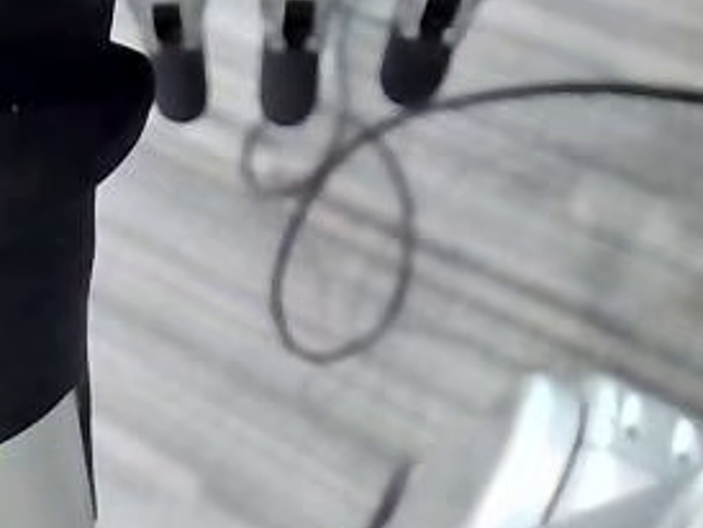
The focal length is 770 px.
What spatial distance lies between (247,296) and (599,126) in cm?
31.2

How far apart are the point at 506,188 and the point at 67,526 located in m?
0.577

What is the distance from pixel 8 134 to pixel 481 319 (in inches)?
22.52

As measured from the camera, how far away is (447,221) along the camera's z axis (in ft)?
2.071

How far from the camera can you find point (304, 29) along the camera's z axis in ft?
0.577

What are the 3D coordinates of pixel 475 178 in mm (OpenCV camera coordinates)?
(99, -71, 635)

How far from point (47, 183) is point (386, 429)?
0.563m

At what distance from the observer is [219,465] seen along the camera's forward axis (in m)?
0.617

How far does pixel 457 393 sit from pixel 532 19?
1.038 feet

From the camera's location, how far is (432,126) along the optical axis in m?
0.651

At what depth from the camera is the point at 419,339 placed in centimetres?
61.4

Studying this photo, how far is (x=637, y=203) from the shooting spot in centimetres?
61.1

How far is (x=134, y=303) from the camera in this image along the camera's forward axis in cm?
65.6

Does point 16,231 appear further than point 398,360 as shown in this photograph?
No

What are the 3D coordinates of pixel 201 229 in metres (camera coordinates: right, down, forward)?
(-0.131, -0.031, 0.663)

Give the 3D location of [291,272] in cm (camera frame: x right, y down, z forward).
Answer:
(-5.1, 0.6, 64.5)

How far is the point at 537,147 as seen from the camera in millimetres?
633

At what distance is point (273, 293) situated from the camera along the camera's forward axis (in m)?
0.643

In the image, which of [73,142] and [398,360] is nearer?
[73,142]

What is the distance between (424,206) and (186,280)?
210mm

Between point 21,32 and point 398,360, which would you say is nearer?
point 21,32
